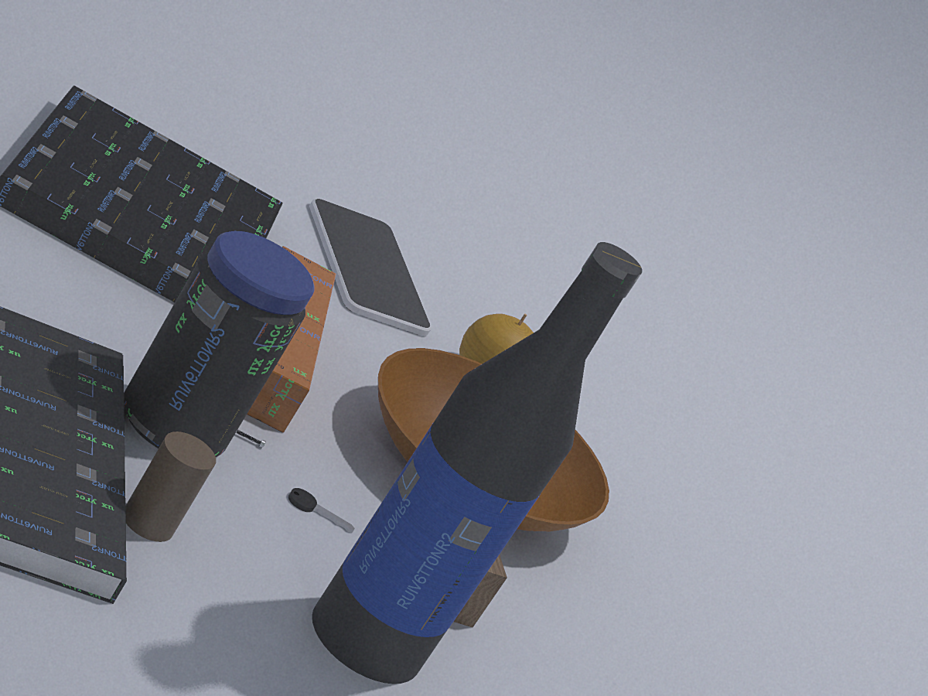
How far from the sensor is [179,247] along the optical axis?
5.351 ft

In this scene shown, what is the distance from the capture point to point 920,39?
3.57m

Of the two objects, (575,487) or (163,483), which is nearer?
(163,483)

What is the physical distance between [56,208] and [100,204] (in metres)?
0.04

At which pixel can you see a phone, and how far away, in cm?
[369,267], 180.4 cm

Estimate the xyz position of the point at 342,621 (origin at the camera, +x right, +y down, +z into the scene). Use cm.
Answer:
(-7.3, 16.4, 135.1)

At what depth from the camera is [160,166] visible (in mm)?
1721

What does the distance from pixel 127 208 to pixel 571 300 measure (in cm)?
48.5

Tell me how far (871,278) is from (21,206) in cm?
116.5

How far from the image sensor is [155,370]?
1425 millimetres

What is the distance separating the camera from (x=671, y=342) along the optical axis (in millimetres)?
2027

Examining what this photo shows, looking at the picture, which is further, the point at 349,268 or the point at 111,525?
the point at 349,268

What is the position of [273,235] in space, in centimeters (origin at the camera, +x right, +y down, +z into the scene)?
(-15.1, -8.9, 178.1)

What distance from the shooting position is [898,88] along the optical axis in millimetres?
3229

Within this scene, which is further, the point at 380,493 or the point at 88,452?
the point at 380,493

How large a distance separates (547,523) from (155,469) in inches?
12.58

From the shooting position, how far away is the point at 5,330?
4.673 ft

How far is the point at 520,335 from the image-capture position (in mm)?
1728

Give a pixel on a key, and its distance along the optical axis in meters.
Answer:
(311,505), 1.476 meters
